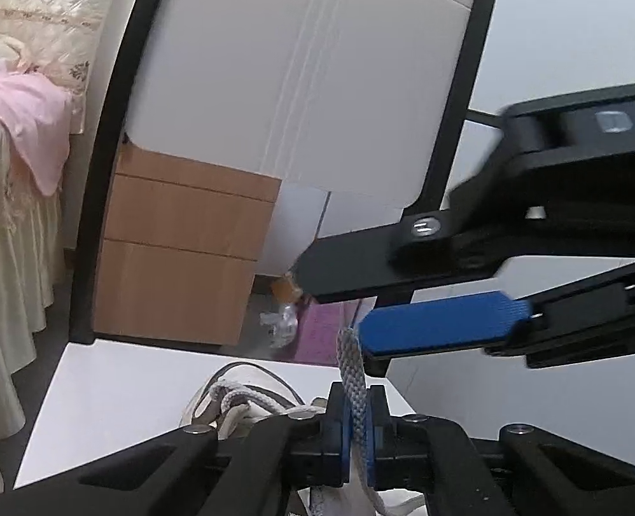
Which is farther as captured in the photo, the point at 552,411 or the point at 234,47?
the point at 552,411

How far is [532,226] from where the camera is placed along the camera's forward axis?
0.09 meters

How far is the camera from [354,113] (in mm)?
444

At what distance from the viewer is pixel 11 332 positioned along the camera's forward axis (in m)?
0.64

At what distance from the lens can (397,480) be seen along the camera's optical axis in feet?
0.29

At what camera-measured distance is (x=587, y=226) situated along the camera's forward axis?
8.9 cm

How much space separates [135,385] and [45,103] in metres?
0.70

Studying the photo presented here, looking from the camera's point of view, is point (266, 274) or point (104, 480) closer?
point (104, 480)

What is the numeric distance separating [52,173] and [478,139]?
0.91 metres

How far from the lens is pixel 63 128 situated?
3.147ft

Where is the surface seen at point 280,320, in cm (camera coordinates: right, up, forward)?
(-9.7, -16.2, 122.2)

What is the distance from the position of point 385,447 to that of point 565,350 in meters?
0.09

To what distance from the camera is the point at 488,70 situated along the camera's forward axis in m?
0.97

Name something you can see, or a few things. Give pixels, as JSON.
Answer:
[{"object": "grey-white shoelace", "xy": [351, 366]}, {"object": "shoe", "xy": [237, 404]}]

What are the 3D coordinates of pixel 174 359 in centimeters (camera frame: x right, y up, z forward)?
(-14.0, -9.6, 43.8)

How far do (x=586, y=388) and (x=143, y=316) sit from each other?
0.95 m

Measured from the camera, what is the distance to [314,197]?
1.61 m
